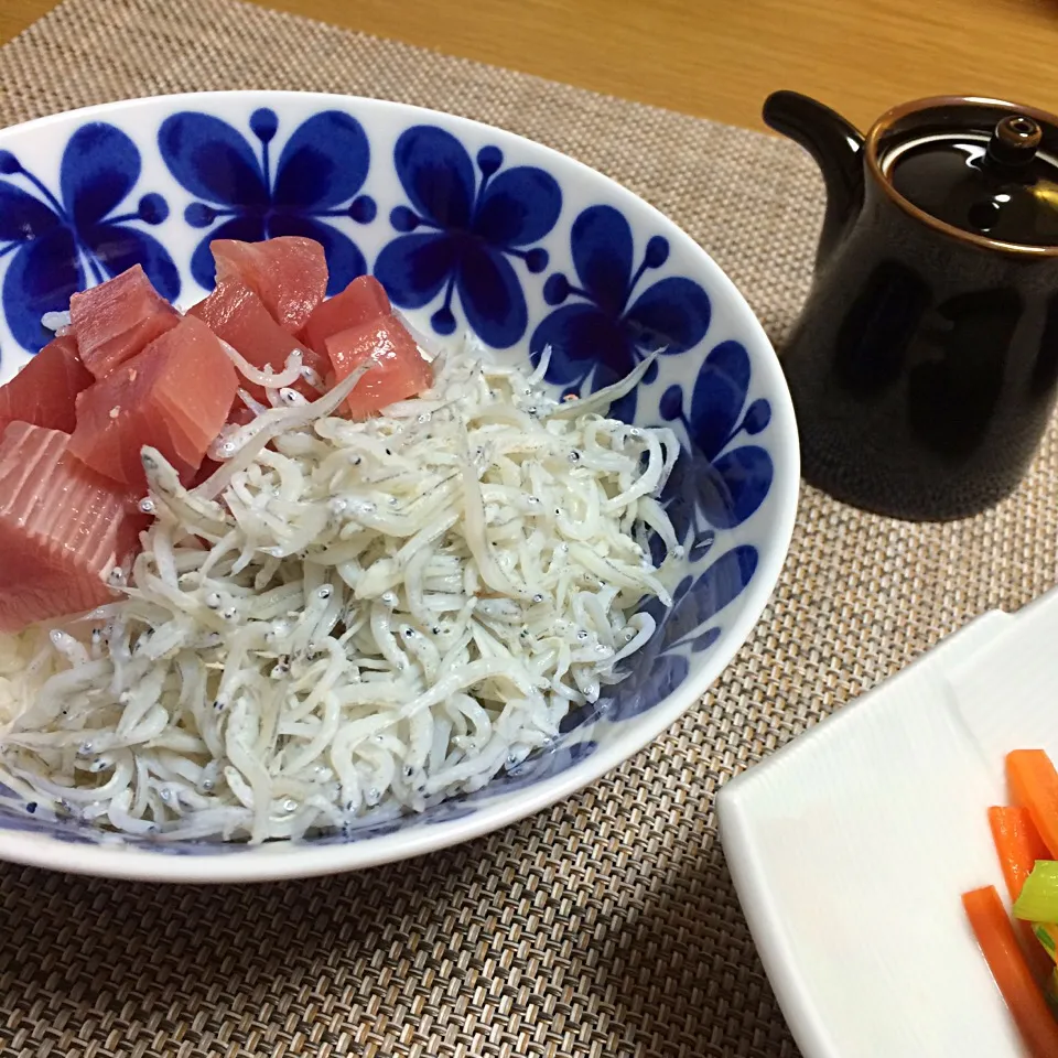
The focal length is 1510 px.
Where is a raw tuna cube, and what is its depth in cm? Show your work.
Position in the image: (158, 405)
Opposite edges: (87, 464), (224, 352)
Span in pixels = sqrt((224 - 87)^2 + (464 - 352)^2) = 177 px
True span: about 3.3 cm
Depth = focal length * true span / span in pixels = 1510 * 3.3 / 177 = 28.2 cm
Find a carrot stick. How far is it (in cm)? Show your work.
Position in the image: (1016, 844)
Opposite edges: (1008, 806), (1021, 894)
Span in pixels = sqrt((1021 - 1008)^2 + (894 - 806)^2) = 89 px
True span: about 1.7 cm
Depth = focal length * true span / span in pixels = 1510 * 1.7 / 89 = 28.8 cm
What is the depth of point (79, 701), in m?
0.27
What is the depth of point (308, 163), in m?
0.35
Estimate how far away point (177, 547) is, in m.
0.28
